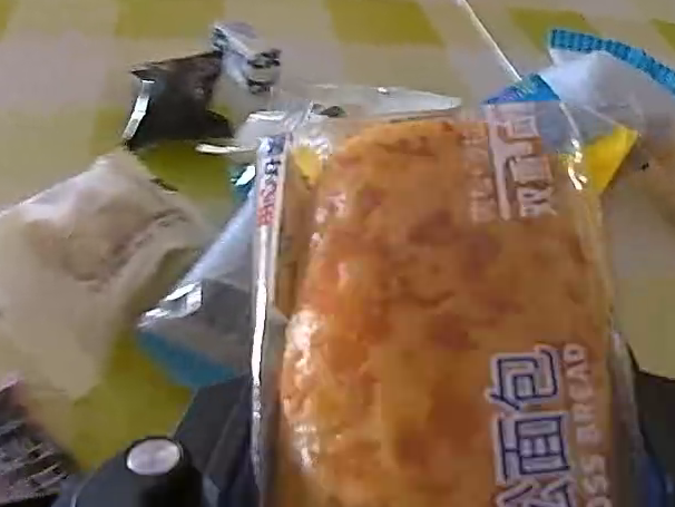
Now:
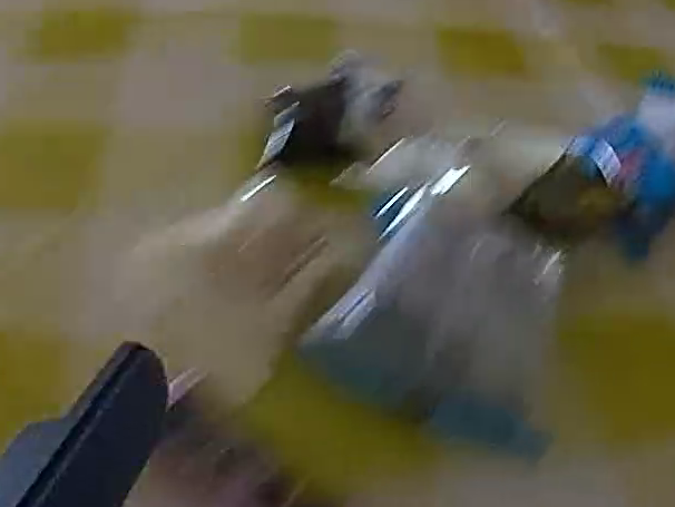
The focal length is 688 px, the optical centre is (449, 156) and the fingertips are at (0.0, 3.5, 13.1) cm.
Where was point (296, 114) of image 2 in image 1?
[154, 87]
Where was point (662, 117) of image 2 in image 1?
[568, 73]
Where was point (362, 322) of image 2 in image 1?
[200, 301]
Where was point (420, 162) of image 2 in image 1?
[284, 129]
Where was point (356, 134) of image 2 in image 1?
[225, 104]
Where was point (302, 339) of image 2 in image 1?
[142, 322]
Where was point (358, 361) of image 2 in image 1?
[193, 344]
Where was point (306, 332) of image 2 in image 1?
[147, 314]
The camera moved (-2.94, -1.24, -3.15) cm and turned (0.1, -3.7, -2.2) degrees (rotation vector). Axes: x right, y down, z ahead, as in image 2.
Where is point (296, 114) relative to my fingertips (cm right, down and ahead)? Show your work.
Same point in image 1: (154, 87)
Lens distortion: too large to triangulate
Depth ~ 27.9 cm
Right of the camera = (x - centre x) * depth / focal length = (296 - 449) * 27.9 / 688 = -6.2 cm
Down from the camera = (y - centre y) * depth / focal length = (114 - 156) * 27.9 / 688 = -1.7 cm
From the fingertips = (right, down, depth) - fingertips = (-6.2, -1.7, 27.9) - (0.0, 3.5, 13.1) = (-6.2, -5.2, 14.8) cm
If I closed now, would that point be between the fingertips? no
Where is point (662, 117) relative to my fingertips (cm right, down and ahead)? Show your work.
Same point in image 1: (568, 73)
Lens distortion: too large to triangulate
Depth ~ 29.3 cm
Right of the camera ~ 9.4 cm
Down from the camera ~ -1.7 cm
From the fingertips = (right, down, depth) - fingertips = (9.4, -1.7, 29.3) - (0.0, 3.5, 13.1) = (9.4, -5.2, 16.2) cm
If I closed now, would that point be between the fingertips? no
